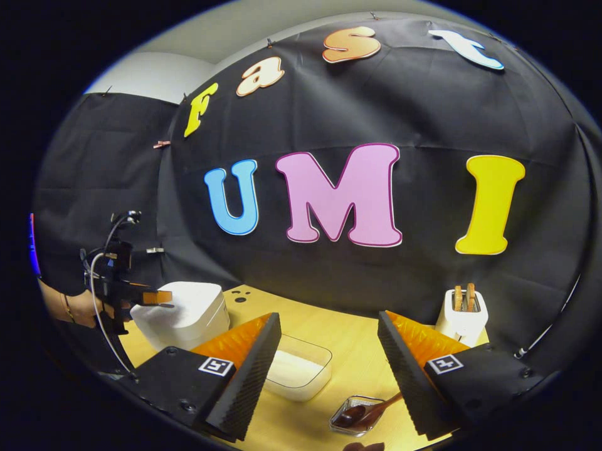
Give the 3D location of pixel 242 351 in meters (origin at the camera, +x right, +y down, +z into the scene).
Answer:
(-0.035, 0.079, 0.088)

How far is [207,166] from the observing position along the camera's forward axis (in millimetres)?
768

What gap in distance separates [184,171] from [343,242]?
2.613 feet

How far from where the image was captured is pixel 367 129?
0.436 m

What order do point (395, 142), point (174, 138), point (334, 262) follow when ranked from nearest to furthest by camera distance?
point (395, 142) → point (334, 262) → point (174, 138)

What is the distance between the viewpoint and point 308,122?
0.509 m

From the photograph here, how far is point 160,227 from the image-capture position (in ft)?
2.858

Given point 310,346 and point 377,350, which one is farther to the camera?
point 310,346

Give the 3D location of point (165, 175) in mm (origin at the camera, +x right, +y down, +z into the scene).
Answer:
(-694, -287, 819)

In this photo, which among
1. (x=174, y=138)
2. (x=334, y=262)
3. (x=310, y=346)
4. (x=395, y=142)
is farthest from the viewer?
(x=174, y=138)

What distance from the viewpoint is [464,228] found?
0.376 meters

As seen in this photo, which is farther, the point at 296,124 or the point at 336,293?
the point at 336,293

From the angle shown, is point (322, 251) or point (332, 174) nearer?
point (332, 174)

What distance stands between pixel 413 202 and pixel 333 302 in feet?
1.586

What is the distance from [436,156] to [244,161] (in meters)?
0.585

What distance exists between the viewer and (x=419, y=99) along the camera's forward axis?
33.7 cm

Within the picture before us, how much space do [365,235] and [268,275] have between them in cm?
47.0

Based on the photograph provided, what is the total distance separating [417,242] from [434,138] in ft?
1.002

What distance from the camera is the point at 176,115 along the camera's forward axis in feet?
2.935

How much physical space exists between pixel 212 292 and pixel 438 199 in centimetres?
68.1

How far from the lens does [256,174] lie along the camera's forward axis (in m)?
0.648

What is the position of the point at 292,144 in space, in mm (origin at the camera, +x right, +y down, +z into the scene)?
(-30, -272, 551)

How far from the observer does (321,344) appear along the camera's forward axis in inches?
19.29
